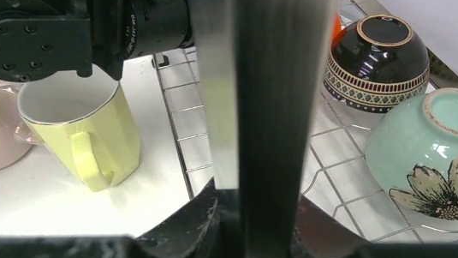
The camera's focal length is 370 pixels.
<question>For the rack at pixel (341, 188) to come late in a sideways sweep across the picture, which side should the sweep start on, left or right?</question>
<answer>left</answer>
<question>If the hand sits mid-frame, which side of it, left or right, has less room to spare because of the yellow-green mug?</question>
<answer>left</answer>
